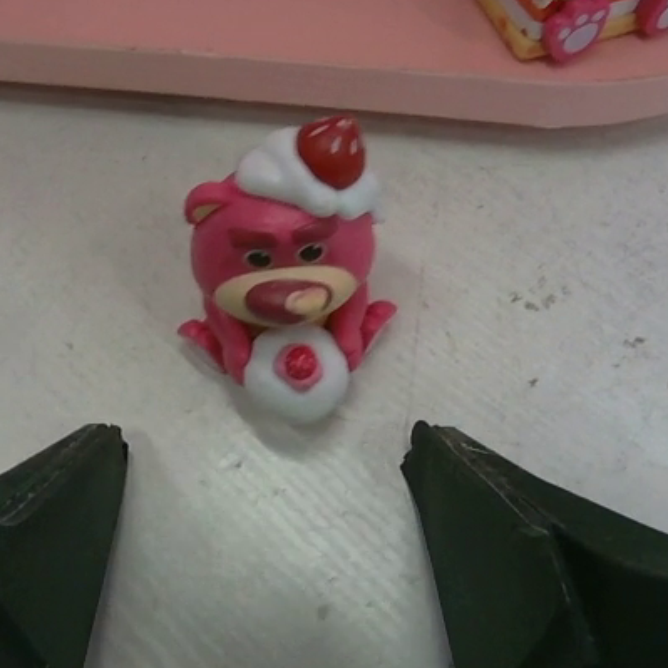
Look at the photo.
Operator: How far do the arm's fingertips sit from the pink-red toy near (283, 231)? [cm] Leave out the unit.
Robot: 4.9
